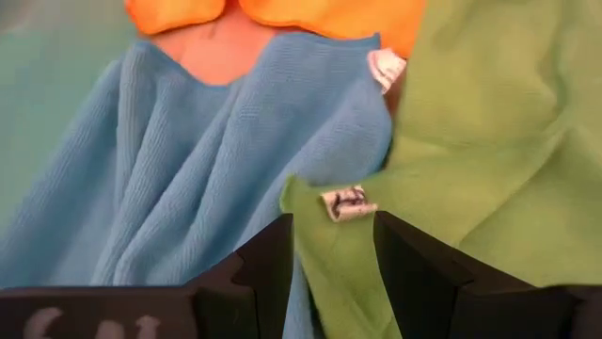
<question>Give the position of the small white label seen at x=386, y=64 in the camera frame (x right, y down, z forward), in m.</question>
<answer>(0.049, -0.064, 0.180)</answer>
